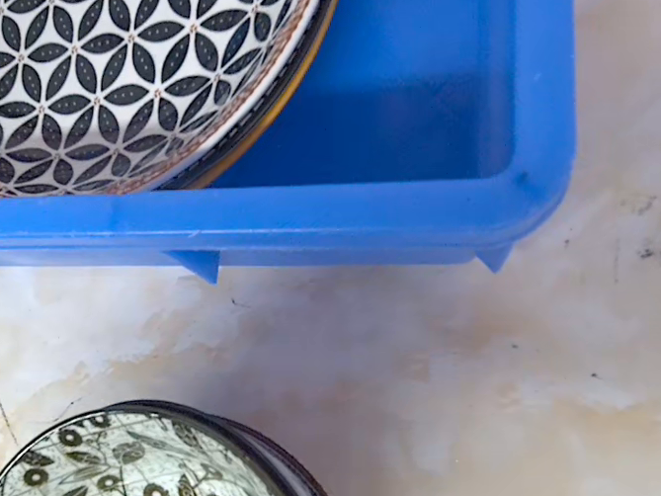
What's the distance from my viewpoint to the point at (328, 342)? about 9.9 inches
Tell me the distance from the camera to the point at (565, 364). about 9.4 inches
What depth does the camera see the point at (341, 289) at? about 10.1 inches
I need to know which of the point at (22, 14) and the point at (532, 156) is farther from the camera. the point at (22, 14)
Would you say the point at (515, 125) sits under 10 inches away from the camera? yes
